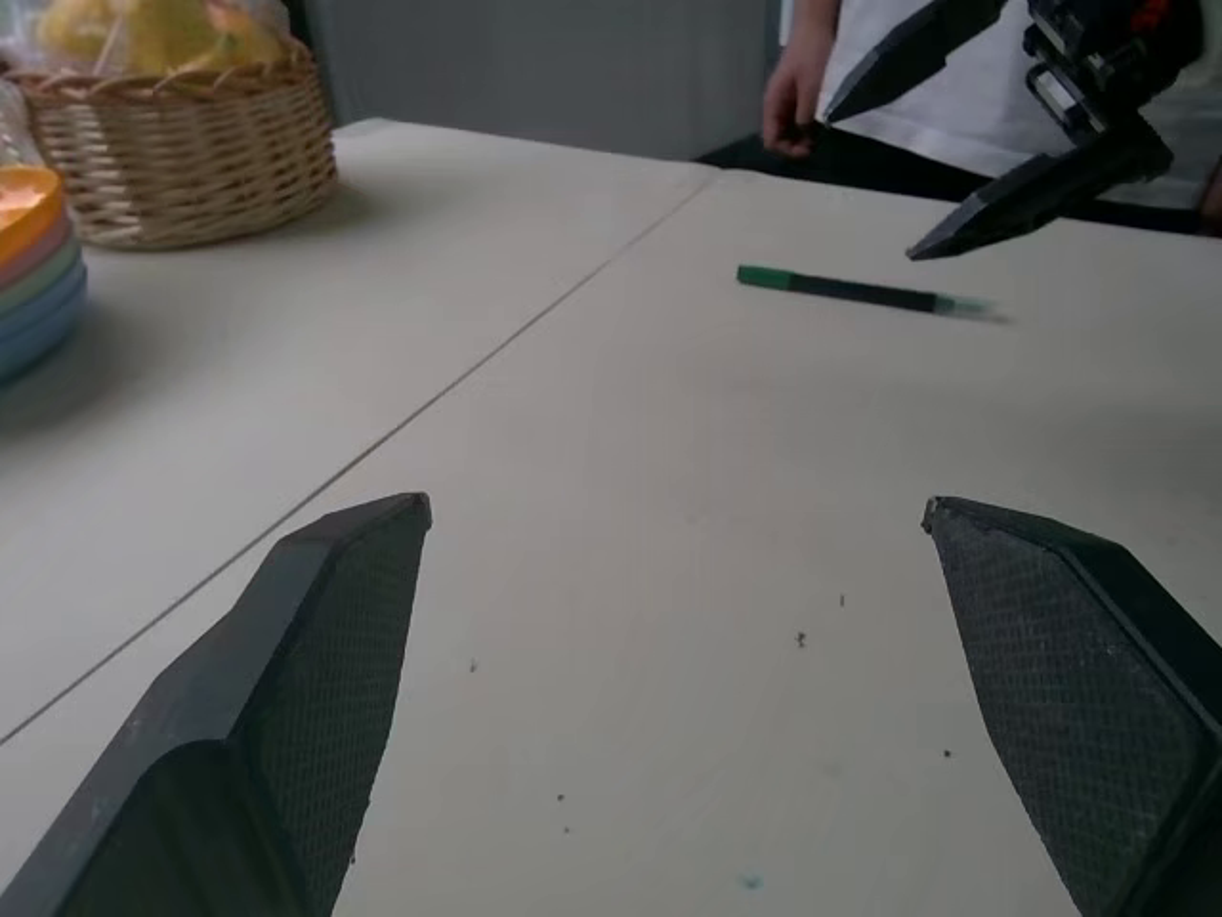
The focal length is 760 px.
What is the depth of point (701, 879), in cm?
16.9
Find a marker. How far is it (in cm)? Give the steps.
Location: (844, 291)
Edge pixels: (736, 272), (1009, 315)
Apparent size = √((1009 - 736)² + (315 - 272)²) = 276 px
Real size ≈ 14.5 cm
Depth = focal length · real size / apparent size = 760 · 14.5 / 276 = 39.9 cm
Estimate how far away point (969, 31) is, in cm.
28.3
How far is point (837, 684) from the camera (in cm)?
21.0
